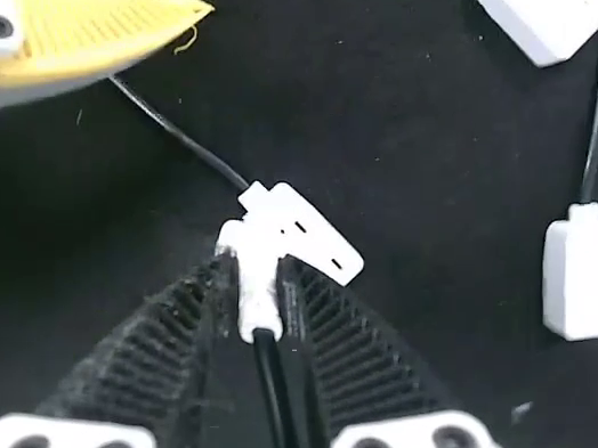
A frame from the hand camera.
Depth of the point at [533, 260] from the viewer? 24.1 centimetres
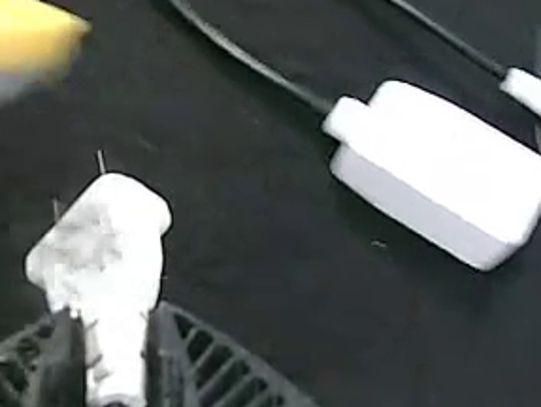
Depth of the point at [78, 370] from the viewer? 12.0 centimetres
